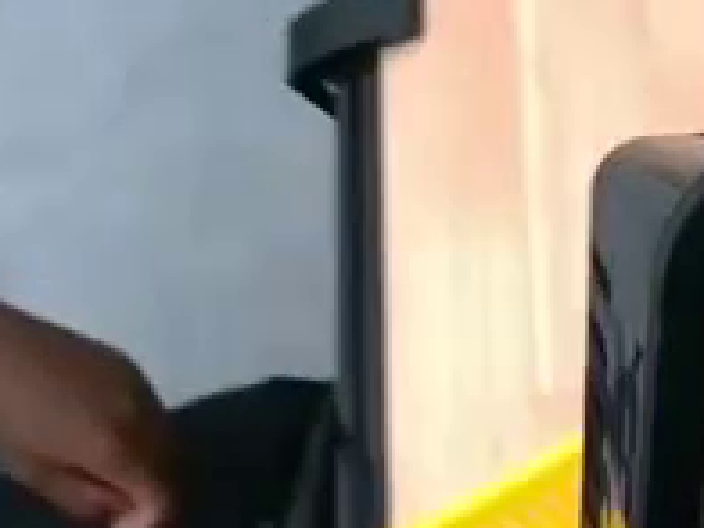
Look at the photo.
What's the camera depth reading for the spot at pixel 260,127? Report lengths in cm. Approximately 158.9 cm.
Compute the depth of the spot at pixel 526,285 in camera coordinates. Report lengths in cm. Approximately 37.8 cm.
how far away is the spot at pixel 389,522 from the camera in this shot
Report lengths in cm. Approximately 37.9 cm.
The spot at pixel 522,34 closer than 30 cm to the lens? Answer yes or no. No.
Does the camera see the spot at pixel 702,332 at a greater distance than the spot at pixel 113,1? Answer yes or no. No.
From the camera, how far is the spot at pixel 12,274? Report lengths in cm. Approximately 180.0 cm.
